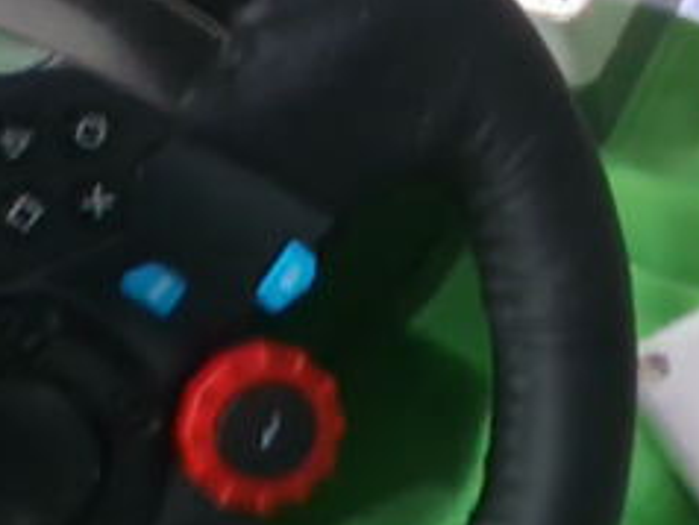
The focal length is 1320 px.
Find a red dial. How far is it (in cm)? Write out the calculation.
Position in the image: (259, 420)
Edge pixels: (198, 489), (319, 368)
Size in the image = sqrt((319 - 198)^2 + (489 - 368)^2) = 171 px
True size ≈ 3.6 cm
Distance from the camera = focal length * true size / size in the image = 1320 * 3.6 / 171 = 27.8 cm
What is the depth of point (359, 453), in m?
0.410
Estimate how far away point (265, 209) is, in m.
0.270
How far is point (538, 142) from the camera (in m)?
0.265
